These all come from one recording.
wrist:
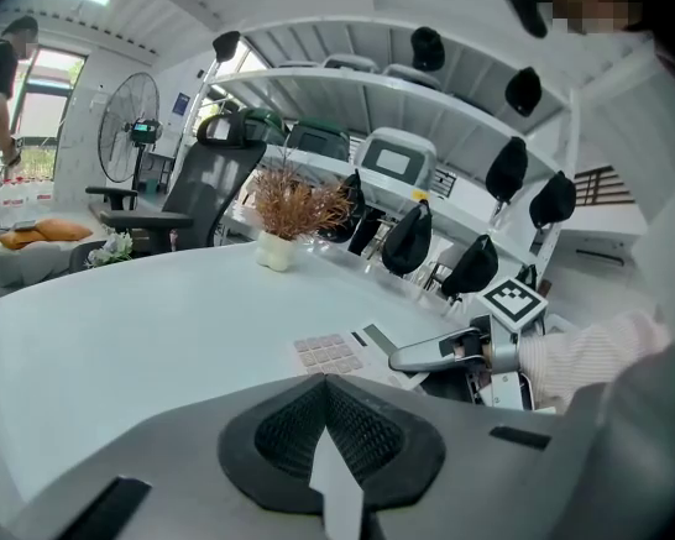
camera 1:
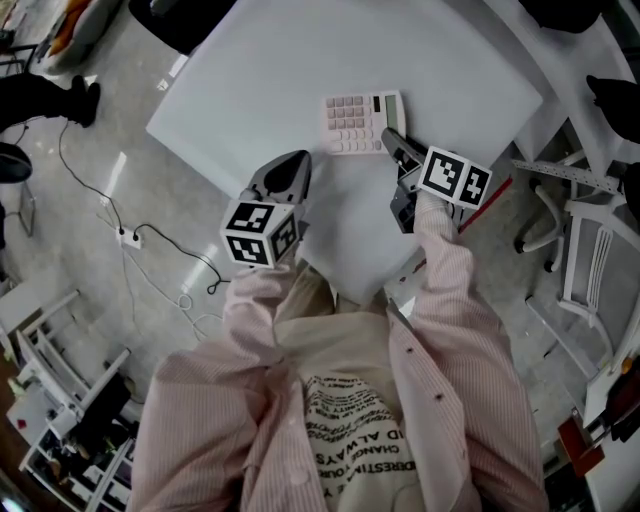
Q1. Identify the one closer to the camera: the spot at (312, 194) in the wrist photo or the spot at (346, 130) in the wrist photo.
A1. The spot at (312, 194) in the wrist photo

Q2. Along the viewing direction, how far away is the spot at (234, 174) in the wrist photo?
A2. 61.9 cm

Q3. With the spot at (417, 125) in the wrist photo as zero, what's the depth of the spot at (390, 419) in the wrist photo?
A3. -76.0 cm

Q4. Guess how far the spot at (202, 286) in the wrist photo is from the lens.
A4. 24.9 cm

